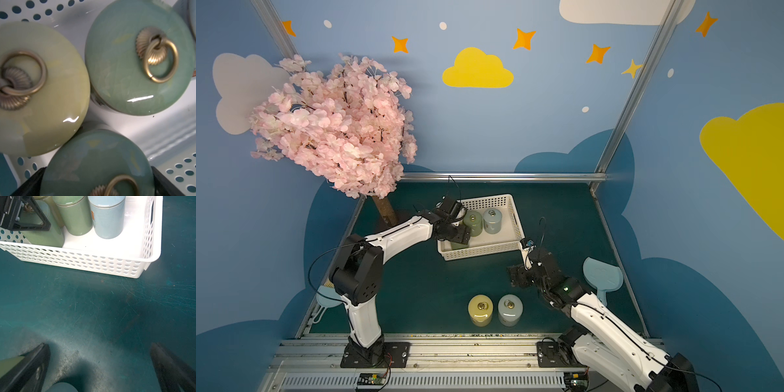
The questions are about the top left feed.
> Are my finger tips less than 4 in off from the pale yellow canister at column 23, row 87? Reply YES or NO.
YES
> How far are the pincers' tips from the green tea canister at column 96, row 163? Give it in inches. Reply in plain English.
Straight-line range from the fingertips to the green tea canister at column 96, row 163: 1.4 in.
